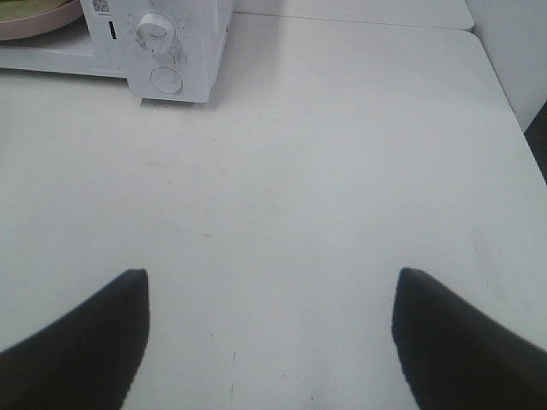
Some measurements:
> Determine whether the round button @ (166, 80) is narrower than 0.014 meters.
No.
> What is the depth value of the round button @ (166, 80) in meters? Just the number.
0.494
